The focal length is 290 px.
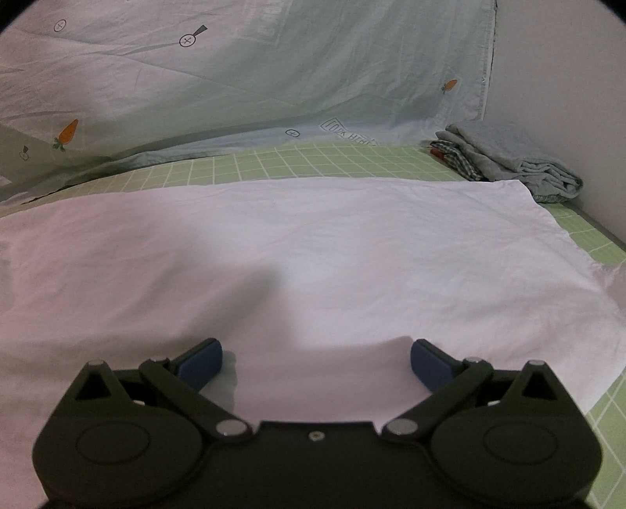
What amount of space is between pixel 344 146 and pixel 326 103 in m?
0.10

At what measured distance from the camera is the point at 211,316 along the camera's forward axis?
0.16 metres

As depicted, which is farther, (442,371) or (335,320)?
(335,320)

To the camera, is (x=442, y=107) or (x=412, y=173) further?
(x=442, y=107)

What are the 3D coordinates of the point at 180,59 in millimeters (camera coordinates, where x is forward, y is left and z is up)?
(356, 234, 362)

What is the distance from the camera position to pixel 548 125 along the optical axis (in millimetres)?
421

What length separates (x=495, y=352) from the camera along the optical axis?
0.15 metres

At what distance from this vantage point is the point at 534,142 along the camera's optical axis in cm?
46.7

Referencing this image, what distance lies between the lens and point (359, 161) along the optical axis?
1.515 feet

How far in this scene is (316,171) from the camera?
16.20 inches

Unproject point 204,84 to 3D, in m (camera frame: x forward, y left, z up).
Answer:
(0.404, 0.199, 0.328)

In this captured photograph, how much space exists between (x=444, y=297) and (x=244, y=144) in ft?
1.55

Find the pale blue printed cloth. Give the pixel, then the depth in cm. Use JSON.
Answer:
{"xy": [235, 78], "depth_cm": 41.9}

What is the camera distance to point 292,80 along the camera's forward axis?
1.500 feet

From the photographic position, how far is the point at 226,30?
0.35 metres

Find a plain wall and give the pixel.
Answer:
[567, 78]

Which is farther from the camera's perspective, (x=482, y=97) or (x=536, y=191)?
(x=482, y=97)

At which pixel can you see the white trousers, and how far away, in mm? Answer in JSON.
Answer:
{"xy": [313, 243], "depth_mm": 219}

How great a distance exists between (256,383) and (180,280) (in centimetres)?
9.4

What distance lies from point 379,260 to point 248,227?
108mm

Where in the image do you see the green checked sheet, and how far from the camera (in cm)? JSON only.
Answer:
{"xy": [313, 161], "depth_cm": 45.3}
